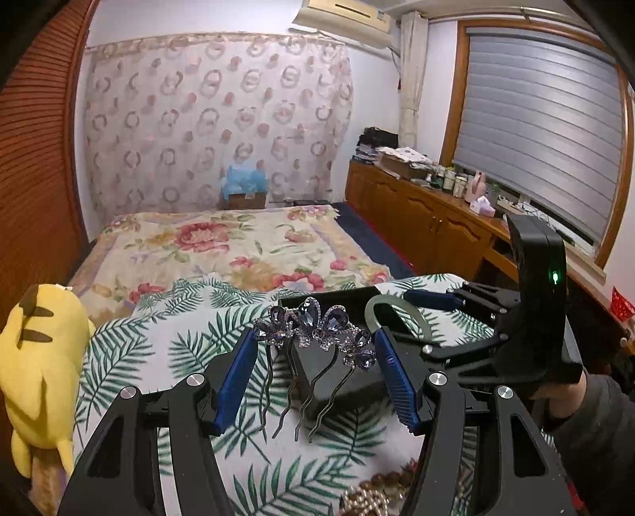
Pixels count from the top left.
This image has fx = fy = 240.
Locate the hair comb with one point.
(313, 329)

